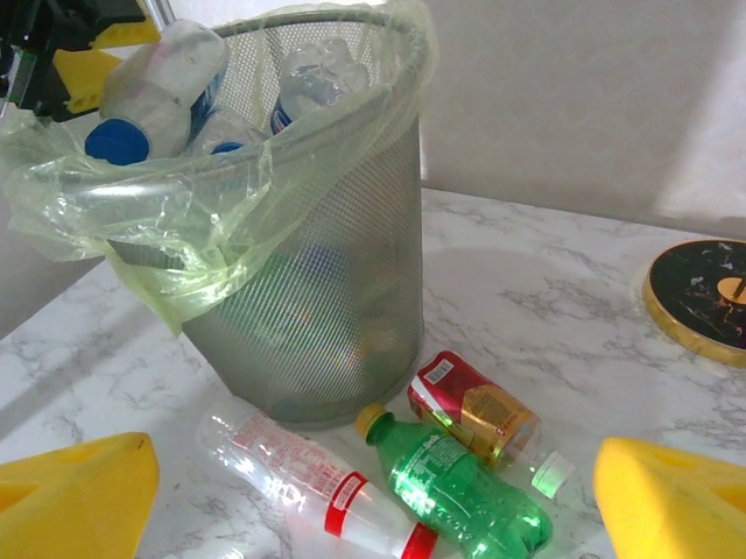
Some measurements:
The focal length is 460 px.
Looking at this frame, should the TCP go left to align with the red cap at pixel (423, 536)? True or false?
false
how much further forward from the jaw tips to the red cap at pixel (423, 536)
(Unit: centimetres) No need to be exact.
15
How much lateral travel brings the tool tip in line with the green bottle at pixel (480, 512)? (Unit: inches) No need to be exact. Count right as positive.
+3
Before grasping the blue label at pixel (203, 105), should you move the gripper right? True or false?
false
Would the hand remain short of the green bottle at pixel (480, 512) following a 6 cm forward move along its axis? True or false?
true
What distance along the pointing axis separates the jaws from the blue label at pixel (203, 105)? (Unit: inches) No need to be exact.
11
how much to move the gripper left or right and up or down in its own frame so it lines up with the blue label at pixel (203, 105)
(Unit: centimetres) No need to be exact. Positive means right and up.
[-13, +5]
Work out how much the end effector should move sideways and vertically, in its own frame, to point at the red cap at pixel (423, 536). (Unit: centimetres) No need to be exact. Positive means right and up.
[+3, -22]
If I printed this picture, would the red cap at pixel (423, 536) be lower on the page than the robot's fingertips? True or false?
true
